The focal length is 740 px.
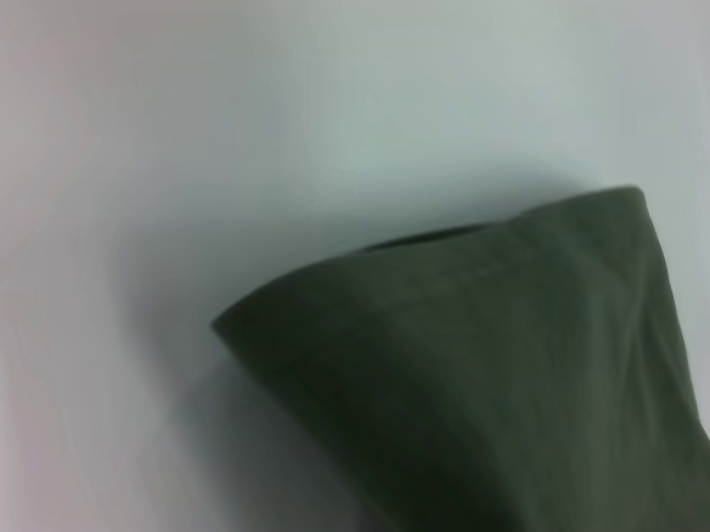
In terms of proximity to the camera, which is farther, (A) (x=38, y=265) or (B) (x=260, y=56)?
(B) (x=260, y=56)

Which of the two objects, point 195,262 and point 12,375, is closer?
point 12,375

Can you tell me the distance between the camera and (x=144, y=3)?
0.217 m

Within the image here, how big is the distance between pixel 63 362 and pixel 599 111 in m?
0.312

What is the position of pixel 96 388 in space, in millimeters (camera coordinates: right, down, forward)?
(-64, 30, 184)

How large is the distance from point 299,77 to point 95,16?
0.070 m

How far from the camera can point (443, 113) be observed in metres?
0.302

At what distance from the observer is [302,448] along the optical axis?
0.732ft

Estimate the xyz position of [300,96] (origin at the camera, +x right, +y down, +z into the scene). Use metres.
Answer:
(-0.018, -0.057, 0.251)

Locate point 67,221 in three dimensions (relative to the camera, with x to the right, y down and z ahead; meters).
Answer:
(-0.073, -0.011, 0.189)

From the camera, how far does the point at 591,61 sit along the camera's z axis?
15.76 inches

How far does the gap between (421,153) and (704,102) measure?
0.305 m

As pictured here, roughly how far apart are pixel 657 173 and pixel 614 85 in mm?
57

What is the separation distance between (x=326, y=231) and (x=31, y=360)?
10.2 centimetres

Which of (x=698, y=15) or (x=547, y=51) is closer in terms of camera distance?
(x=547, y=51)

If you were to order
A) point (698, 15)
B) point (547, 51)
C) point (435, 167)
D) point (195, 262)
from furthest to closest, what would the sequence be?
point (698, 15)
point (547, 51)
point (435, 167)
point (195, 262)

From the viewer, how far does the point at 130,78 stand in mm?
209

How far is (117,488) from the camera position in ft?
0.596

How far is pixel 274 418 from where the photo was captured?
21.8 cm

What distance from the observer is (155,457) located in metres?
0.190

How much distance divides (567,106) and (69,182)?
261 millimetres

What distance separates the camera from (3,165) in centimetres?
18.1

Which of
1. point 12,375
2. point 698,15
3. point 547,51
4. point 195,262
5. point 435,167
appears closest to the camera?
point 12,375
